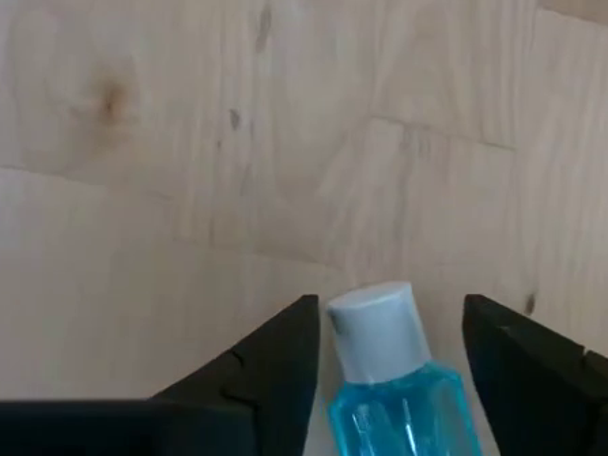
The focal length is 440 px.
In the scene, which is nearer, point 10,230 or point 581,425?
point 581,425

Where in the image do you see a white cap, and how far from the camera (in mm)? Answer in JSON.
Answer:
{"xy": [386, 377], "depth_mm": 102}

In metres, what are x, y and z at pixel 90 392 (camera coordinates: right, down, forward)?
(-0.054, 0.042, 0.116)

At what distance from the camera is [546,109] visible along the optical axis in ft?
0.425

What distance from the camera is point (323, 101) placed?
0.407 feet

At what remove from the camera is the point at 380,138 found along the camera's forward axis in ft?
0.410

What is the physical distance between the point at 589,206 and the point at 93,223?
0.144 m

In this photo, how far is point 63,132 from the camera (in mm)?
118

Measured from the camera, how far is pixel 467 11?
12.9cm

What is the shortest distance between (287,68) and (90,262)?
0.073 m

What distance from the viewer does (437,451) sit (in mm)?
107

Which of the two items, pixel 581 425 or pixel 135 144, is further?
pixel 135 144

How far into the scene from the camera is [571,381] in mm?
59

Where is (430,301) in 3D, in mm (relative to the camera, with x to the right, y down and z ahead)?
(37, 21, 124)

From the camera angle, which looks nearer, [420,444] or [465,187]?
[420,444]

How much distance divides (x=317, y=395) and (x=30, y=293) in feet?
0.255

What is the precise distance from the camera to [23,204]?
0.117m

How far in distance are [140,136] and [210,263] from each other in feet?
0.124
